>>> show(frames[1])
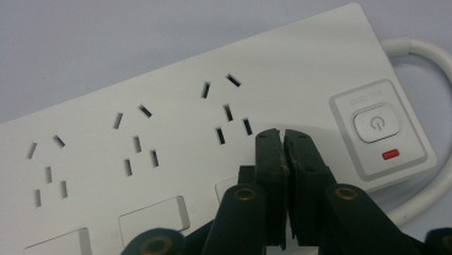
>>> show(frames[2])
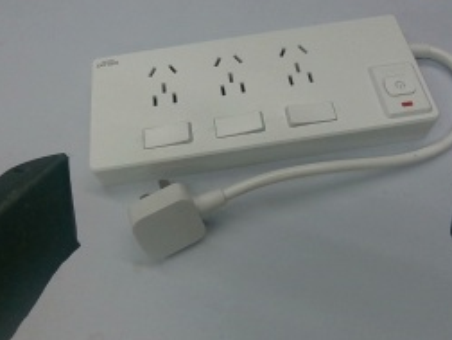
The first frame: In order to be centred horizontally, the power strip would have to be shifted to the right.
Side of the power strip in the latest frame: right.
